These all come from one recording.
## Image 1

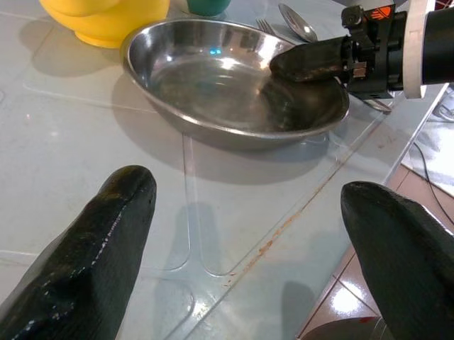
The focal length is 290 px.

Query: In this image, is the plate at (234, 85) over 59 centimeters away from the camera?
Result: No
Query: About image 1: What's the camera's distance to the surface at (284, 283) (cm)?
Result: 13.0 centimeters
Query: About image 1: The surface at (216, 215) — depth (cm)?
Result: 14.8 centimeters
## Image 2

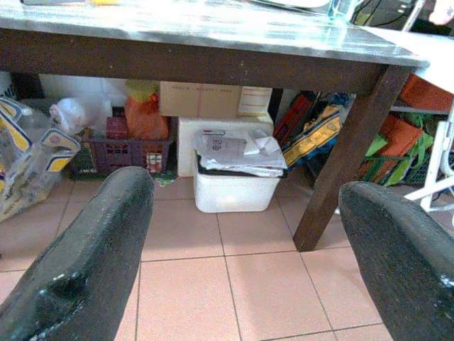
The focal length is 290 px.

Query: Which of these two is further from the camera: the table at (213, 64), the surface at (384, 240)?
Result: The table at (213, 64)
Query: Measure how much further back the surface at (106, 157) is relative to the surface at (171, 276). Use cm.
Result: 22.2 centimeters
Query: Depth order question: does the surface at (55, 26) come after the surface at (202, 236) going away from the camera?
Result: No
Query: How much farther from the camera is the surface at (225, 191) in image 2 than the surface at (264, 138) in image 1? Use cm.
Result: 85.8 centimeters
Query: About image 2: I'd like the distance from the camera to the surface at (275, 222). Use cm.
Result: 110.3 centimeters
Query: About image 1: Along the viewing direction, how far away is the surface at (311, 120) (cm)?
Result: 21.8 centimeters
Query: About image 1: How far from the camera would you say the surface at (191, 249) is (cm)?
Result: 13.2 centimeters
